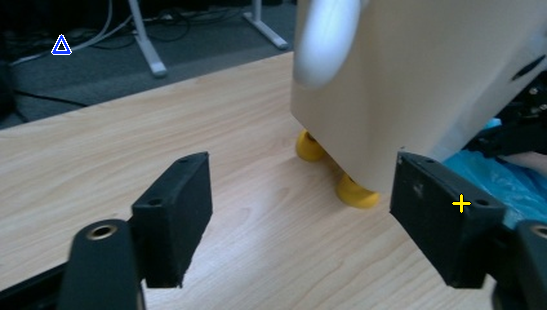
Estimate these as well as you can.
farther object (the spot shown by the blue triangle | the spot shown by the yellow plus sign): The spot shown by the blue triangle.
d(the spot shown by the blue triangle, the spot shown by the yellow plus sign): 203 cm.
